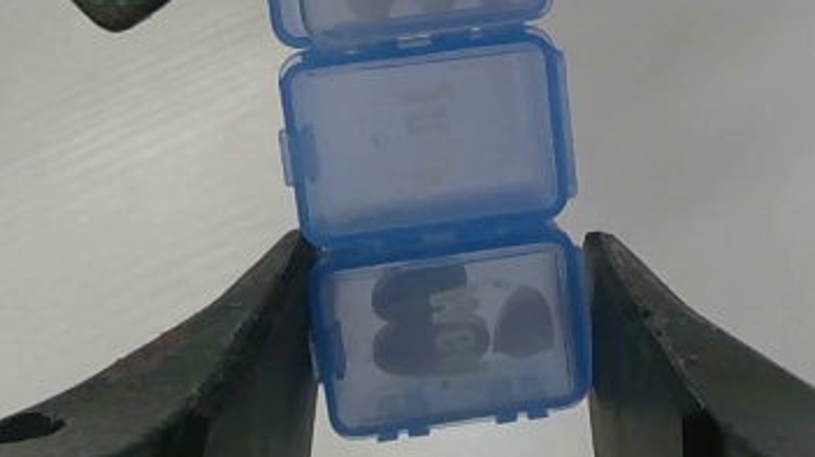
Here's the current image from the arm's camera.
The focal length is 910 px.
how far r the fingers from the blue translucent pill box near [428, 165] approximately 2.9 cm
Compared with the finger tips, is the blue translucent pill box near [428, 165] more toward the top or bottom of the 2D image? top
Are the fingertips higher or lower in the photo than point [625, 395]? higher
